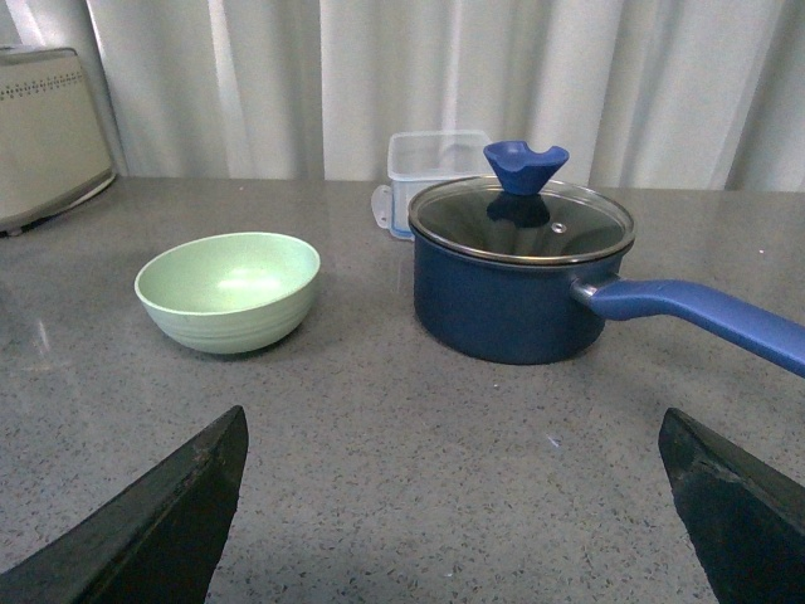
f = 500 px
Tell me how wide the green bowl is. Answer: Roughly 125 mm.
distance from the green bowl @ <228, 295> to the long handle @ <775, 339>? Answer: approx 383 mm
How far away does the long handle @ <775, 339> sit from the point where this was shot? Answer: It's 234 mm away.
